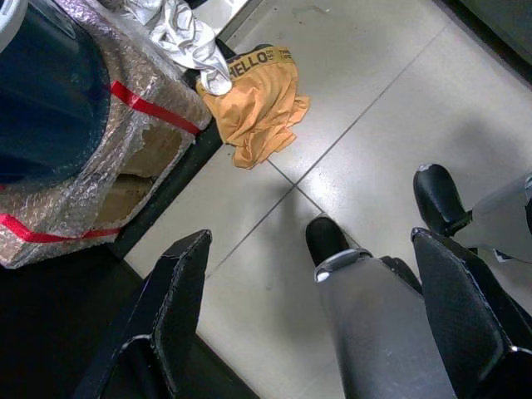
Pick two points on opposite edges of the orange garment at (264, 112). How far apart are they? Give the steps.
Real size ≈ 17.8 cm
Endpoints: (237, 58), (282, 149)
Apparent size = √((282 - 237)² + (149 - 58)²) = 102 px
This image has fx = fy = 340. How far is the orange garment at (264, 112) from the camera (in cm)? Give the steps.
Depth = focal length × real size / apparent size = 340 × 17.8 / 102 = 59.3 cm
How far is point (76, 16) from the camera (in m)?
0.383
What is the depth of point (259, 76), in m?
0.569
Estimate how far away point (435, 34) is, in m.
0.595
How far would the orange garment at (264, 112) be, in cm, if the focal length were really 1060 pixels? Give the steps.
Depth = focal length × real size / apparent size = 1060 × 17.8 / 102 = 185.0 cm
